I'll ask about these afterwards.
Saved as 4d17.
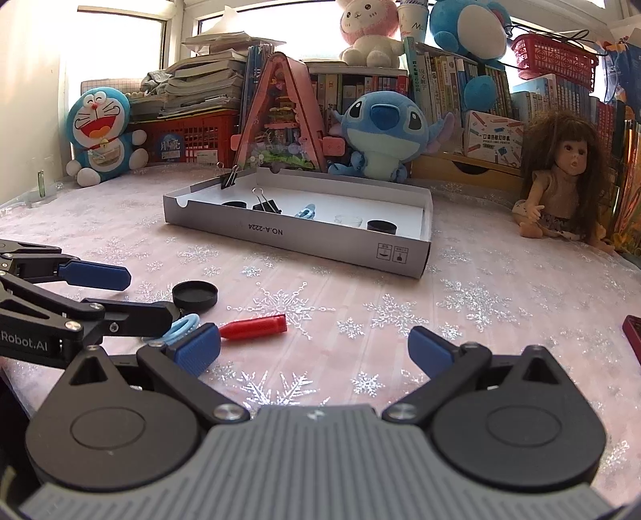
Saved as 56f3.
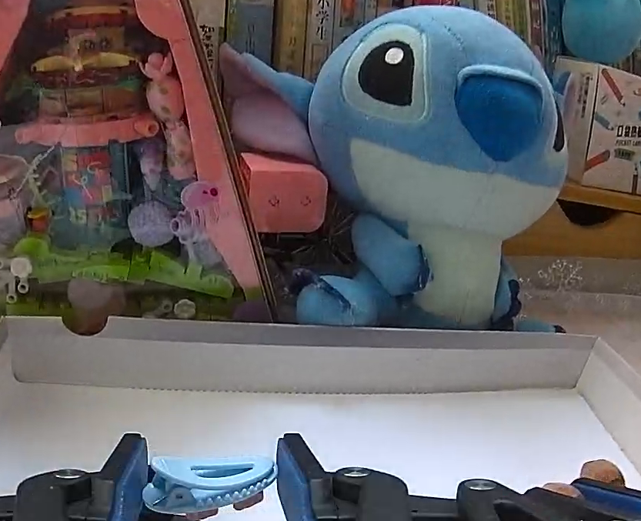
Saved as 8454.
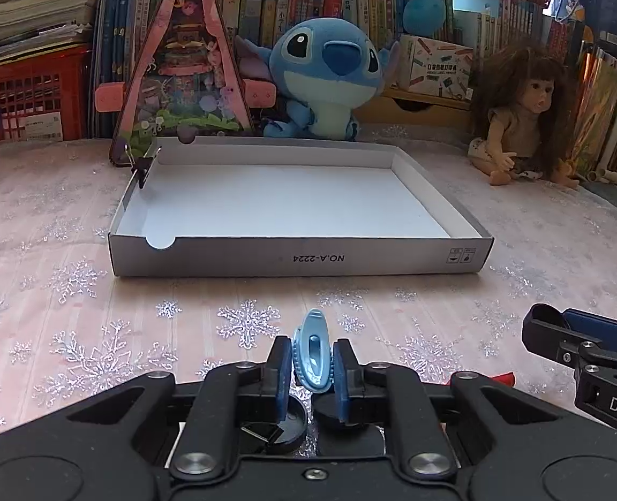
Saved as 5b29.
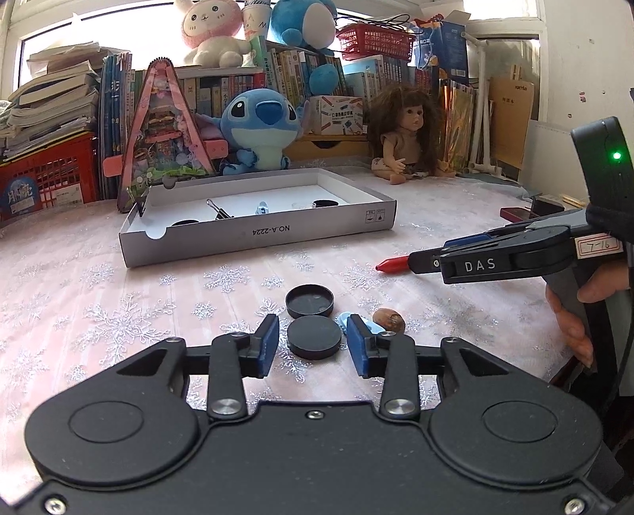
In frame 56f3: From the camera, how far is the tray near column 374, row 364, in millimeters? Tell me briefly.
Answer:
Approximately 259 millimeters.
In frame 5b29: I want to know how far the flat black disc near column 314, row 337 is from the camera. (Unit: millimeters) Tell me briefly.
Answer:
I'd say 169 millimeters.
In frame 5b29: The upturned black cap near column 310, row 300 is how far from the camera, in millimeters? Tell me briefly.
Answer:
Looks like 208 millimeters.
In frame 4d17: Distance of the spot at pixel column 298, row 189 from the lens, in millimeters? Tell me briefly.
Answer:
I'd estimate 494 millimeters.
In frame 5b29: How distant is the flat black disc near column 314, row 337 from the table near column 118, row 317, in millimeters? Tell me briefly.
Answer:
Approximately 145 millimeters.
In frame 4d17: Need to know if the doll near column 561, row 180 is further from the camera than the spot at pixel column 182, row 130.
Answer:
no
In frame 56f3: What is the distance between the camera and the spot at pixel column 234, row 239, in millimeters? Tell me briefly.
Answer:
Approximately 250 millimeters.
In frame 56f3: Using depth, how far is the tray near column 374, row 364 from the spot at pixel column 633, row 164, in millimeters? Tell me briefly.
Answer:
Just about 318 millimeters.
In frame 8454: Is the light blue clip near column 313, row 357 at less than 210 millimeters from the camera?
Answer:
yes
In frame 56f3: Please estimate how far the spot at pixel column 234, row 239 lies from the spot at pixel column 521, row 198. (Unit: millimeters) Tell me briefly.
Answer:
Straight line: 141 millimeters.
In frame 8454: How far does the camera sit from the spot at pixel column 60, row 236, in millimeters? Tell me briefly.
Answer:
291 millimeters or so.
